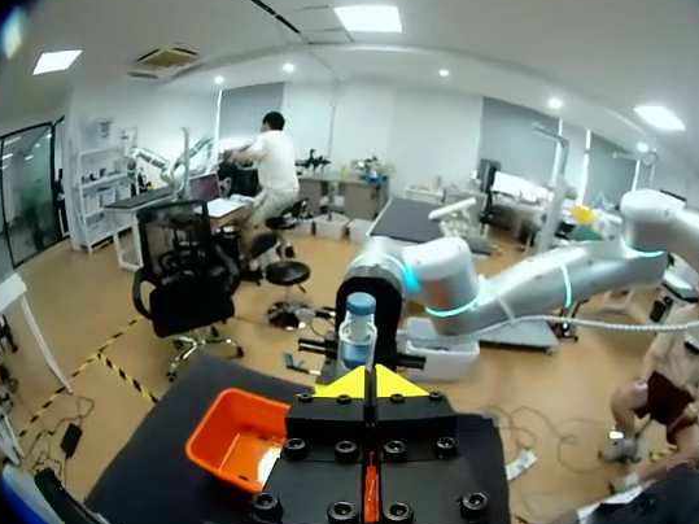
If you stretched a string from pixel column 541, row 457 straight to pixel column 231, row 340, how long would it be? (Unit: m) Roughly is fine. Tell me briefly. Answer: approx 2.0 meters
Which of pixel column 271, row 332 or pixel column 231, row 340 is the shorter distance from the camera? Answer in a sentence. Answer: It looks like pixel column 231, row 340 is nearer.
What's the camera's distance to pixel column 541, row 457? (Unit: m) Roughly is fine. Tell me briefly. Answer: Depth: 0.9 meters.
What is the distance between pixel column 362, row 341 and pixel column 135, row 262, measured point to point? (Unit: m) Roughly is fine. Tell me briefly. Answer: Close to 3.6 meters.
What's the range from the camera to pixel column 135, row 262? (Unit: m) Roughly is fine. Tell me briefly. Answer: Maybe 2.6 meters.
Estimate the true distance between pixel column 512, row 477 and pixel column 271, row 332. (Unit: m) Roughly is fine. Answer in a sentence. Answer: I'd say 1.8 meters.
